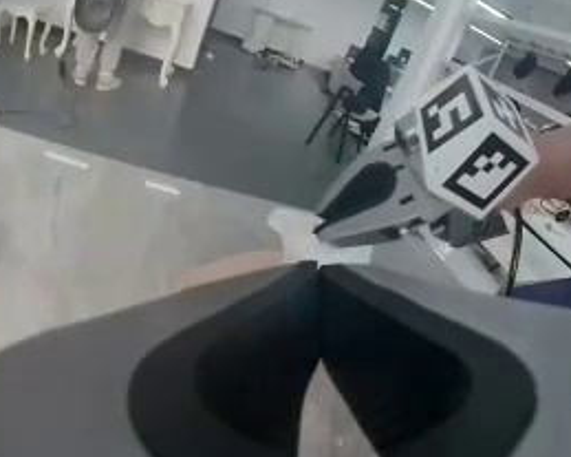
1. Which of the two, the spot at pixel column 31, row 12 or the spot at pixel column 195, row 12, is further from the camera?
the spot at pixel column 195, row 12
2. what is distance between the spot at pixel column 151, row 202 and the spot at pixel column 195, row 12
approximately 2.90 m
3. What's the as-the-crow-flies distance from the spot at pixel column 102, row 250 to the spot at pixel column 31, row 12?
approximately 2.64 m
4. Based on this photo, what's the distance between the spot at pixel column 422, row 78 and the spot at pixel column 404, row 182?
approximately 2.57 m
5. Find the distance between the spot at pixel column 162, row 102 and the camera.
approximately 2.47 m
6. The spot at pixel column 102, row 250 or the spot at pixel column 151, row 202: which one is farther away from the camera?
the spot at pixel column 151, row 202
